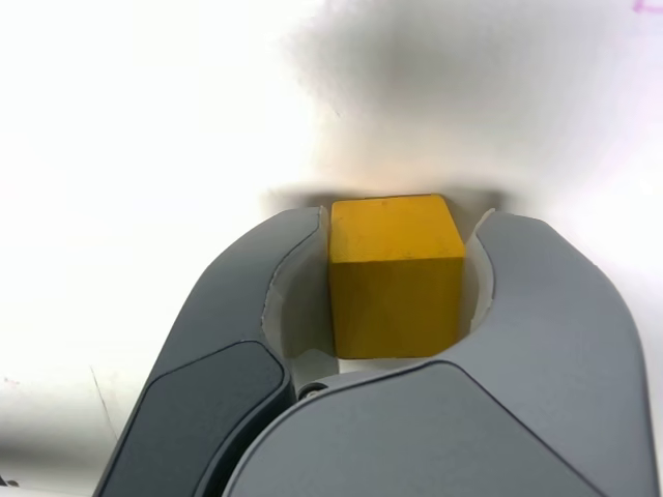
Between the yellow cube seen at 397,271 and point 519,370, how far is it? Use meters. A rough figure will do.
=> approximately 0.05 meters
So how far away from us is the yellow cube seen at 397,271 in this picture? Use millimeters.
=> approximately 113 millimeters
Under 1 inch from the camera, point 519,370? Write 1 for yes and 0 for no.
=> 0
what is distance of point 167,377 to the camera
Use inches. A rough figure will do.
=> approximately 3 inches
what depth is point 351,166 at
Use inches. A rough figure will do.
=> approximately 6 inches
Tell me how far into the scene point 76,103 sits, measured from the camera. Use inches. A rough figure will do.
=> approximately 5 inches
